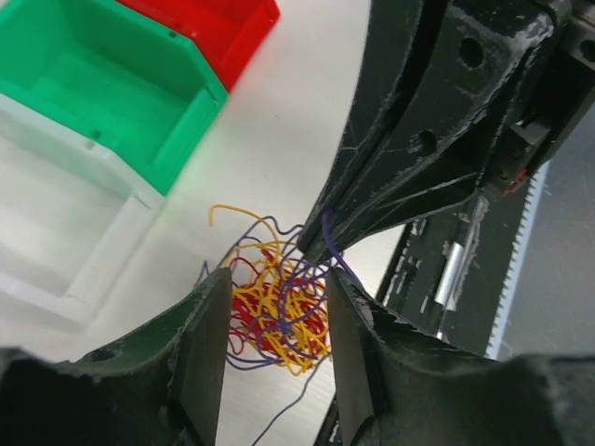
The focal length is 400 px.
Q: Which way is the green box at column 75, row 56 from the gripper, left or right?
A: left
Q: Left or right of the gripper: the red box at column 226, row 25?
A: left
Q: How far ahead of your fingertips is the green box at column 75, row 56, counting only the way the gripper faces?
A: 30.5cm
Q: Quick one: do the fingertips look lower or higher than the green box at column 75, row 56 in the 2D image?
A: lower
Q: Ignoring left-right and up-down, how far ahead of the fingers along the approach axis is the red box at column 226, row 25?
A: 37.3cm
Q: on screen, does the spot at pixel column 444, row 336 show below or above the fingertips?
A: below
